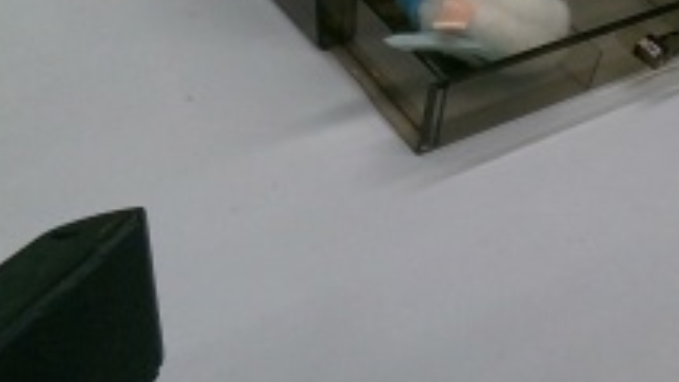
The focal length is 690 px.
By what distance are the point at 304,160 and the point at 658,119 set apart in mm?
135

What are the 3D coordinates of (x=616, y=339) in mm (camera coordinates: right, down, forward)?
(78, 42, 185)

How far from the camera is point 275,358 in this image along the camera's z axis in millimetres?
181

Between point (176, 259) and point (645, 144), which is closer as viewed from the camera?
point (176, 259)

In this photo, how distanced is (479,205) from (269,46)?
0.11 m

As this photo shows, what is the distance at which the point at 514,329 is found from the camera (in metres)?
0.19

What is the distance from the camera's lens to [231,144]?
9.38 inches

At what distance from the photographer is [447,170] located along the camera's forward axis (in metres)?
0.23

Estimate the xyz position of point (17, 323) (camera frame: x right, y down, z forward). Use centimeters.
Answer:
(-3.0, 1.3, 6.9)

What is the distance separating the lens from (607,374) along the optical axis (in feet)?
0.58

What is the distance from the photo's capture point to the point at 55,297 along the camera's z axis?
0.245 ft

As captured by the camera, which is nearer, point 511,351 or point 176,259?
point 511,351

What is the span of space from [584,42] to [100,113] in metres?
0.17

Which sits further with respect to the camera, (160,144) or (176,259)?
(160,144)

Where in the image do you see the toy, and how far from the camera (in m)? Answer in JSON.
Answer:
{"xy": [482, 1], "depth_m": 0.225}

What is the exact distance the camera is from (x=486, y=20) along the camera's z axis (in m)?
0.22

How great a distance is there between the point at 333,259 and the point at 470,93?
0.07 metres

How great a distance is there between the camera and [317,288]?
197 mm
